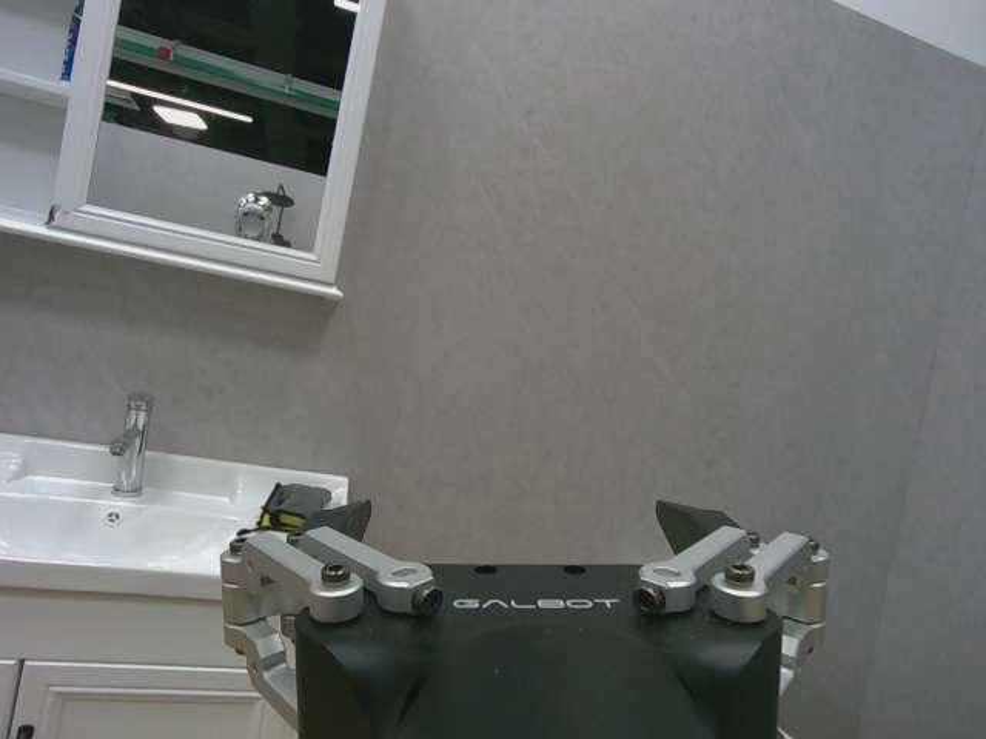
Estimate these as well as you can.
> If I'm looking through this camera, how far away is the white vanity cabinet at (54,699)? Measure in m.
approx. 0.749 m
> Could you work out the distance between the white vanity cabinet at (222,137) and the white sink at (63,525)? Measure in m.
approx. 0.729 m
